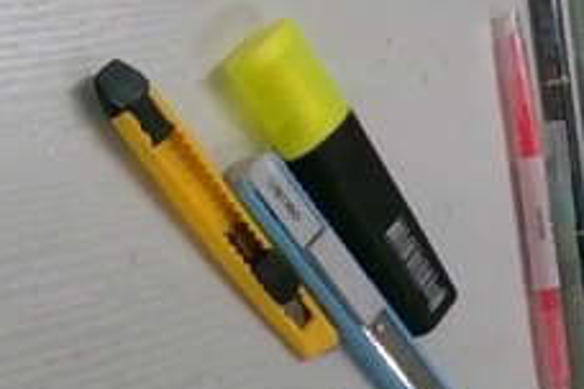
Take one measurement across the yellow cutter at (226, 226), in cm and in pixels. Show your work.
Physical size ≈ 10.0 cm
Edge pixels: (103, 67), (322, 351)
Size in pixels = √((322 − 103)² + (351 − 67)²) = 359 px
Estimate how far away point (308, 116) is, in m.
0.28
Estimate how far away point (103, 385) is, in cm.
25.5
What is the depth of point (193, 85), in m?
0.27
